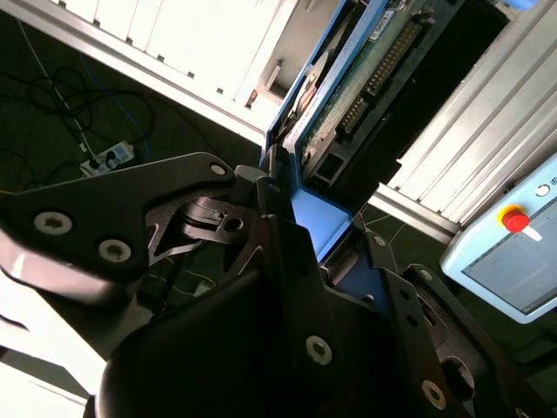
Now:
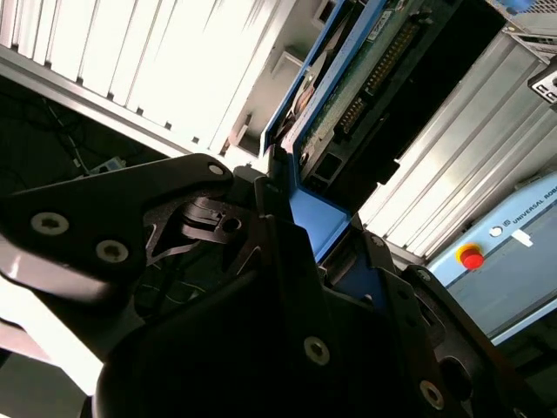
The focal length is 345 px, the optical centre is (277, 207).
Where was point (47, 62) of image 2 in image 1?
[61, 2]
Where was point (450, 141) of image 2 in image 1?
[494, 91]
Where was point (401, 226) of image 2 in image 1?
[435, 191]
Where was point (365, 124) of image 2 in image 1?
moved
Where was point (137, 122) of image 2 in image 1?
[157, 71]
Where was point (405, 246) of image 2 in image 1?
[439, 212]
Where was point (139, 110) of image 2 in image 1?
[160, 57]
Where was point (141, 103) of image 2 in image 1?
[162, 50]
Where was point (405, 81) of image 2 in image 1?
moved
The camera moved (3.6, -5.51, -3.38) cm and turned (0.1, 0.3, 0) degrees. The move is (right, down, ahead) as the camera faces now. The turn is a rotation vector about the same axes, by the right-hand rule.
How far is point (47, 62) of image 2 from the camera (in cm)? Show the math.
Match in image 1: (61, 2)
Lens distortion: small
With the camera's turn undone = (61, 2) rotated by (-0.1, -0.3, 0) degrees = (59, 2)
Shift in y = 2 - 62 = -60 px
Pixels from centre = 2 - 207 = -205 px
Depth = (focal length × move down - pixels from centre × move ahead) / shift = (345 × (-5.51) - (-205) × (-3.38)) / (-60) = (-1900.95 - 692.9) / (-60) = -2593.85 / (-60) = 43.2 cm
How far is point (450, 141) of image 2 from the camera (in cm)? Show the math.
Match in image 1: (494, 91)
Lens distortion: small
With the camera's turn undone = (494, 91) rotated by (-0.1, -0.3, 0) degrees = (491, 92)
Shift in y = 92 - 141 = -49 px
Pixels from centre = 92 - 207 = -115 px
Depth = (focal length × move down - pixels from centre × move ahead) / shift = (345 × (-5.51) - (-115) × (-3.38)) / (-49) = (-1900.95 - 388.7) / (-49) = -2289.65 / (-49) = 46.7 cm
